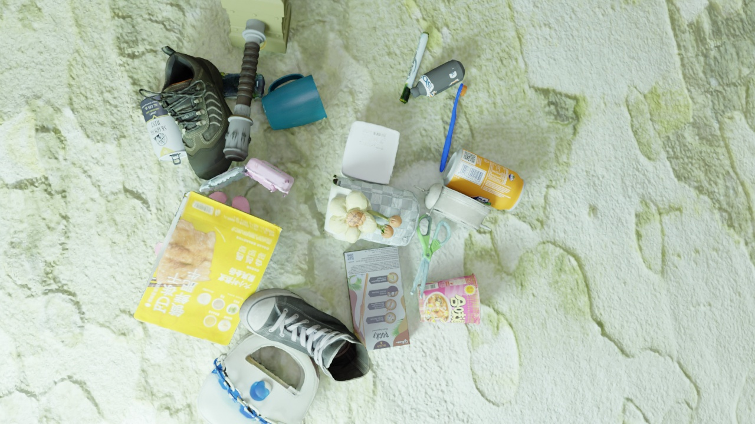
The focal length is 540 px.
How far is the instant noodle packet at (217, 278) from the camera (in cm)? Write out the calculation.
Edge pixels: (234, 208), (181, 332)
Real size across the line of sight ≈ 22.3 cm
Apparent size = √((234 − 181)² + (332 − 208)²) = 135 px
Depth = focal length × real size ÷ apparent size = 540 × 22.3 ÷ 135 = 89.2 cm
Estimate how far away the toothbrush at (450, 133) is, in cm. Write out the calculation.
Edge pixels: (463, 84), (440, 171)
Real size across the line of sight ≈ 17.9 cm
Apparent size = √((463 − 440)² + (171 − 84)²) = 90 px
Depth = focal length × real size ÷ apparent size = 540 × 17.9 ÷ 90 = 107.4 cm
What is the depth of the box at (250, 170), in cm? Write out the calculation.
Edge pixels: (201, 184), (292, 185)
Real size across the line of sight ≈ 15.5 cm
Apparent size = √((292 − 201)² + (185 − 184)²) = 91 px
Depth = focal length × real size ÷ apparent size = 540 × 15.5 ÷ 91 = 92.0 cm
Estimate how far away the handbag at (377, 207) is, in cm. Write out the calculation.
Edge pixels: (327, 205), (417, 224)
Real size across the line of sight ≈ 16.6 cm
Apparent size = √((417 − 327)² + (224 − 205)²) = 92 px
Depth = focal length × real size ÷ apparent size = 540 × 16.6 ÷ 92 = 97.4 cm
